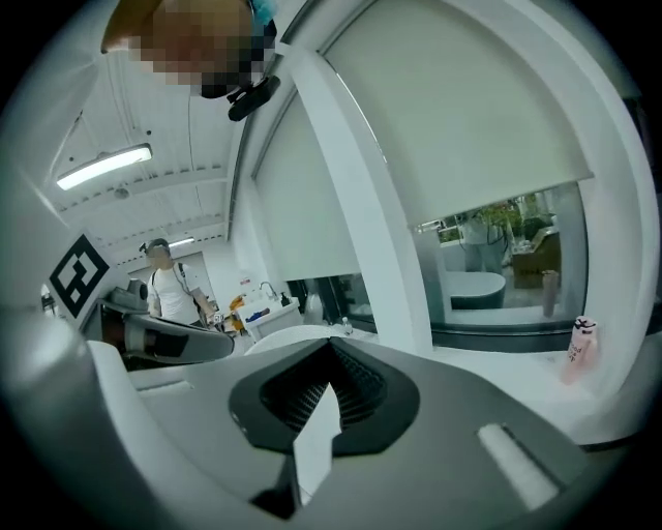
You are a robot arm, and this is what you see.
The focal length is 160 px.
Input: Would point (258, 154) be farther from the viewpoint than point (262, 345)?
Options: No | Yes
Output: Yes
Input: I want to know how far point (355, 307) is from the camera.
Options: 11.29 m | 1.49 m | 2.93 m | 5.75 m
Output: 1.49 m
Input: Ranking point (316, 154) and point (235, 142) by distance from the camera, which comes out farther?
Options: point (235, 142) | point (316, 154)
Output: point (235, 142)
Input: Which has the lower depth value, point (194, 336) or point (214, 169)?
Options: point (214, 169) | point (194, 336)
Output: point (194, 336)
